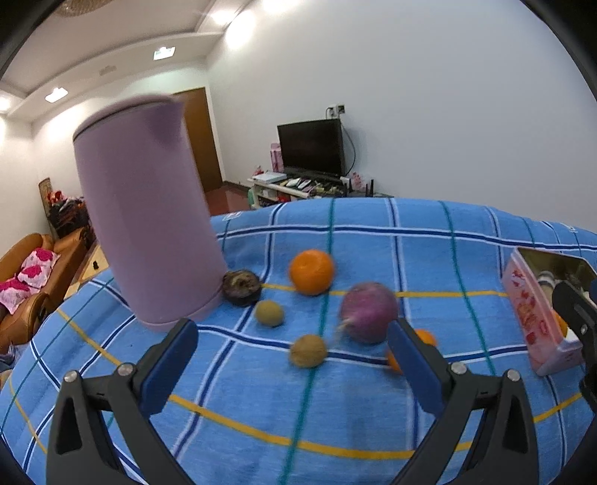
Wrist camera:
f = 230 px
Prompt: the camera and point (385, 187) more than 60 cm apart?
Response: yes

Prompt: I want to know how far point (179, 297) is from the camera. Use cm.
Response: 20.6 cm

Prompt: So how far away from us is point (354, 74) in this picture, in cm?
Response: 120.0 cm

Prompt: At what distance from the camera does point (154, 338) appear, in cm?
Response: 20.2 cm

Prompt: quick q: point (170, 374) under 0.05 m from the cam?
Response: no

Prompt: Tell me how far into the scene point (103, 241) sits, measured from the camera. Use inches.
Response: 6.6 in

